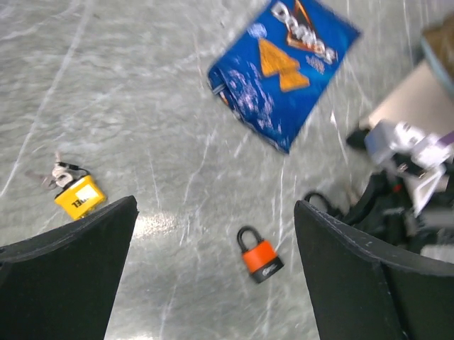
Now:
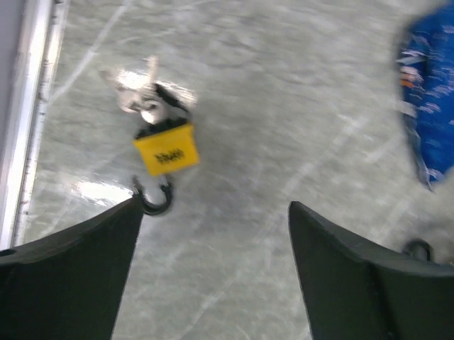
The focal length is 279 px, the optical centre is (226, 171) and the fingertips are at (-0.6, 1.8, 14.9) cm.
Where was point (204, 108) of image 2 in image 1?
[101, 167]
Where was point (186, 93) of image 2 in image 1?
[85, 163]
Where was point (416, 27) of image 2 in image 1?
[209, 73]
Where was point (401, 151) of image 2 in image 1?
[256, 140]
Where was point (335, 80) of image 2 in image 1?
[181, 119]
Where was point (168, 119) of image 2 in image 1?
[74, 179]
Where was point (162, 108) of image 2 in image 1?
[69, 174]
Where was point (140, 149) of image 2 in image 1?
[60, 204]
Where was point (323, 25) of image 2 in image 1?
[157, 94]
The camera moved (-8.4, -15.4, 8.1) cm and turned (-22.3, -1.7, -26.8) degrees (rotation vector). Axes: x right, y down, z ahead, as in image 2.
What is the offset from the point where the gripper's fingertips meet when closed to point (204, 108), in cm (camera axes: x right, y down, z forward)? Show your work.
Same point in image 1: (101, 167)
Lens distortion: small
With the camera's turn undone = (101, 167) rotated by (22.3, 1.7, 26.8) degrees = (139, -7)
Disparity in y = -7 - 108 = -115 px
Pixels from centre = -7 - 171 = -178 px
Depth = (focal length * move down - pixels from centre * move ahead) / disparity = (279 * (-15.4) - (-178) * 8.1) / (-115) = (-4296.6 - (-1441.8)) / (-115) = -2854.8 / (-115) = 24.8 cm
Right of the camera = (x - centre x) * depth / focal length = (204 - 226) * 24.8 / 279 = -2.0 cm
Down from the camera = (y - centre y) * depth / focal length = (108 - 171) * 24.8 / 279 = -5.6 cm
Offset = (right, down, depth) - fingertips = (-2.0, -5.6, 24.8) - (-0.6, 1.8, 14.9) = (-1.4, -7.4, 9.9) cm
Would the fingertips close on that exact spot? no
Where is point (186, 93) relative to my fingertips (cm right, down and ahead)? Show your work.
Same point in image 1: (85, 163)
Lens distortion: small
With the camera's turn undone = (85, 163) rotated by (22.3, 1.7, 26.8) degrees = (124, -20)
Disparity in y = -20 - 93 = -113 px
Pixels from centre = -20 - 171 = -191 px
Depth = (focal length * move down - pixels from centre * move ahead) / disparity = (279 * (-15.4) - (-191) * 8.1) / (-113) = (-4296.6 - (-1547.1)) / (-113) = -2749.5 / (-113) = 24.3 cm
Right of the camera = (x - centre x) * depth / focal length = (186 - 226) * 24.3 / 279 = -3.5 cm
Down from the camera = (y - centre y) * depth / focal length = (93 - 171) * 24.3 / 279 = -6.8 cm
Offset = (right, down, depth) - fingertips = (-3.5, -6.8, 24.3) - (-0.6, 1.8, 14.9) = (-2.9, -8.6, 9.4) cm
Would the fingertips close on that exact spot? no
